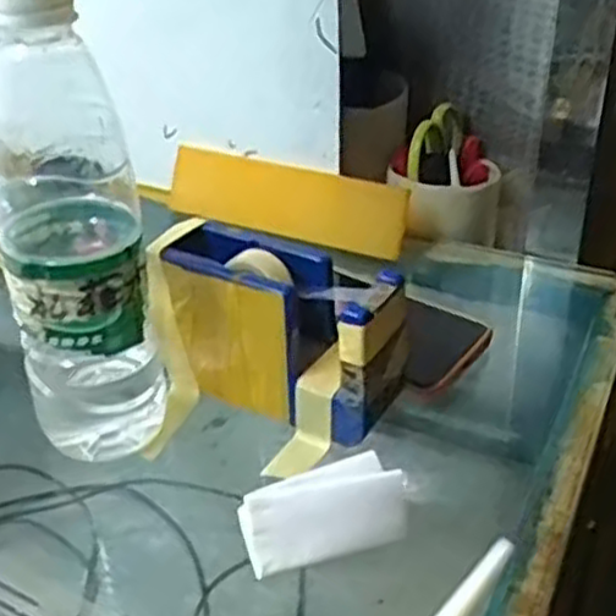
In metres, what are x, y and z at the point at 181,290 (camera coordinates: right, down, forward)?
(-0.064, -0.009, 0.433)

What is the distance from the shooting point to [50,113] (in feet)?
1.258

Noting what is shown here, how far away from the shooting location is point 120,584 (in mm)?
584

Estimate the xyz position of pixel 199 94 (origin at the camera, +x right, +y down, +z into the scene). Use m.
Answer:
(-0.081, -0.160, 0.637)

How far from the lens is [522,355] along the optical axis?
2.064 ft

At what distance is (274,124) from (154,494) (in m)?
0.283

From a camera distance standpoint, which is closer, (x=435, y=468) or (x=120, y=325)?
(x=120, y=325)

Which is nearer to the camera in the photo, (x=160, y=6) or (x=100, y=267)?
(x=100, y=267)

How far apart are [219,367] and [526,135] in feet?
1.075

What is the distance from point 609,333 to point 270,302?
0.743ft

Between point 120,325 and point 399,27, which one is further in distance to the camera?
point 399,27

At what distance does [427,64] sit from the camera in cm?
65.4

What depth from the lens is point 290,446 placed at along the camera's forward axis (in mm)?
432

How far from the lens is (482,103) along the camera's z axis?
0.635 meters

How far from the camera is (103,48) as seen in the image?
2.131 feet

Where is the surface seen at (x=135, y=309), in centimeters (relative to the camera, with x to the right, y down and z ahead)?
(-7.8, 0.1, 38.8)

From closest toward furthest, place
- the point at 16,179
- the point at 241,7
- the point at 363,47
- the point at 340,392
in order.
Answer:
1. the point at 16,179
2. the point at 340,392
3. the point at 241,7
4. the point at 363,47

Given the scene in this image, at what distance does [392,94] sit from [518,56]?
102mm

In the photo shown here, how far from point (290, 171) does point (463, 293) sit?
0.154 metres

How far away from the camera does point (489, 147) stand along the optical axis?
669 millimetres

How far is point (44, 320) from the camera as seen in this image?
0.375 m

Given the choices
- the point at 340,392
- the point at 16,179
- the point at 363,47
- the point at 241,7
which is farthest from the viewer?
the point at 363,47

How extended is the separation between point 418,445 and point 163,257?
307mm
